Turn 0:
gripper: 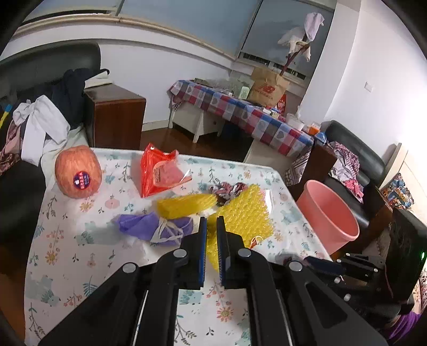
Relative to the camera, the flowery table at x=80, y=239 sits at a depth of 15.0 cm.
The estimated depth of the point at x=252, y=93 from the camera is 132.5 cm.
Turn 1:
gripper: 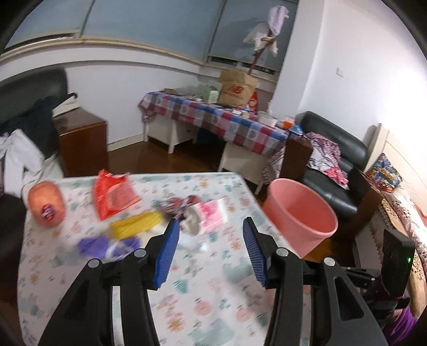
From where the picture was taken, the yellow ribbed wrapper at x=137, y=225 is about 21.8 cm away.
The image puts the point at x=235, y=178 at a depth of 43.5 cm.
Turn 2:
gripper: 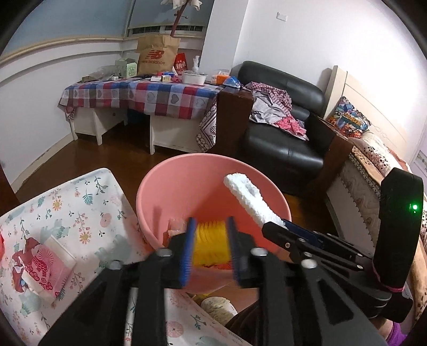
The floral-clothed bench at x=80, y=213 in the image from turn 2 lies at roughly 18.8 cm from the camera.
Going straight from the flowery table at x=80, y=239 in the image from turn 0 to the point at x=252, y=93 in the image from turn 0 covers 156.2 cm.
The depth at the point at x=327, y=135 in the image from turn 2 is 82.6 cm.
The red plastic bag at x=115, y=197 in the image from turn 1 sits 26.4 cm from the camera.
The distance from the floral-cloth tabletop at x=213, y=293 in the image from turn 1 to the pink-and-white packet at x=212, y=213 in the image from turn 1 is 13.8 cm.
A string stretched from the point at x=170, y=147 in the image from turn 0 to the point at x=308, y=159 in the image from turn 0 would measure 106.6 cm.
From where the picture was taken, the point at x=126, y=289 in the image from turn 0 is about 4.8 cm away.
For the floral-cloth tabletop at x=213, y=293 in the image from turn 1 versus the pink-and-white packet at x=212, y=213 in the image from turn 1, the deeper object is the pink-and-white packet.
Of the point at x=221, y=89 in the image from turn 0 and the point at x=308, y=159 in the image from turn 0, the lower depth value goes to the point at x=308, y=159 in the image from turn 0.
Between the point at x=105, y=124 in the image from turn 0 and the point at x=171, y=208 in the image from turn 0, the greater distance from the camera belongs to the point at x=105, y=124 in the image from turn 0.
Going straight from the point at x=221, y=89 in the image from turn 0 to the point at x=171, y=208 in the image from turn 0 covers 145.4 cm.
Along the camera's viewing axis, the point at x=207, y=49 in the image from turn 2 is 105.2 cm out.
